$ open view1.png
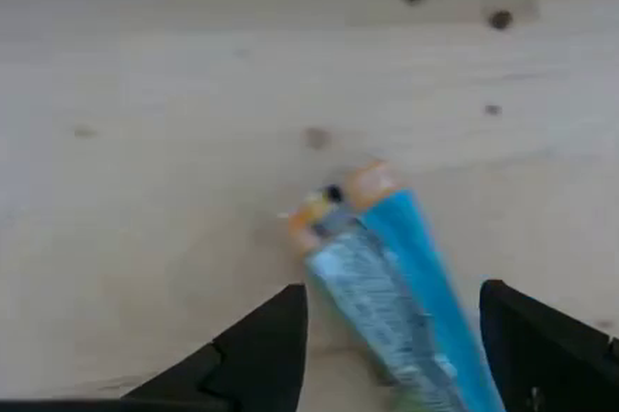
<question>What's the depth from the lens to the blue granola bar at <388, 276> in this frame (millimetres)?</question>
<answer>125 mm</answer>
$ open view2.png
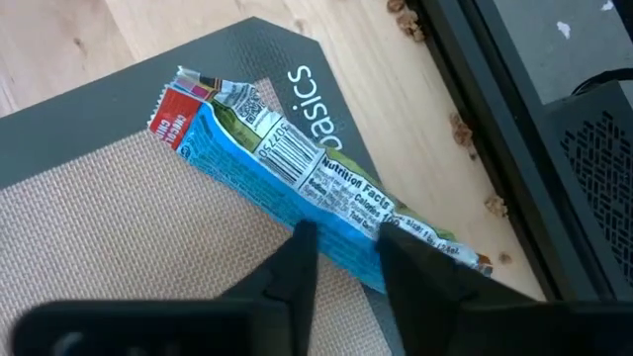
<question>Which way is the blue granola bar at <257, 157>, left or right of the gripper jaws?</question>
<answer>Left</answer>
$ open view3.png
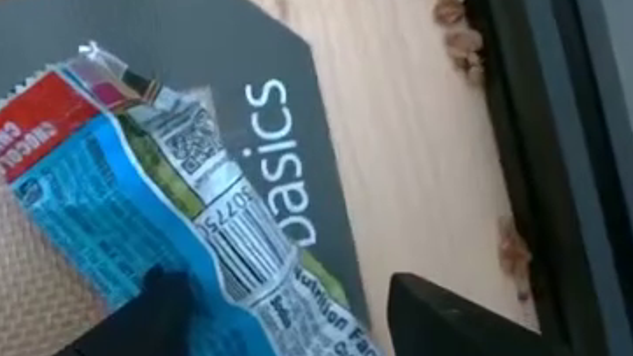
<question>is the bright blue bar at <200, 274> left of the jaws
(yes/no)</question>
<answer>Yes</answer>
